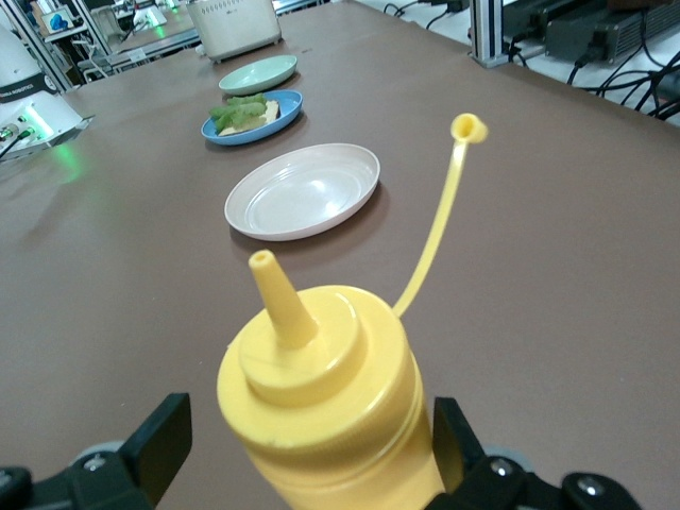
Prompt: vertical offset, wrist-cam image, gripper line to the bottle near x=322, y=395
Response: up by 31 millimeters

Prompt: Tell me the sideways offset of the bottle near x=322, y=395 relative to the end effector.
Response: right by 5 millimeters

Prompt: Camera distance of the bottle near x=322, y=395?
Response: 105 millimeters

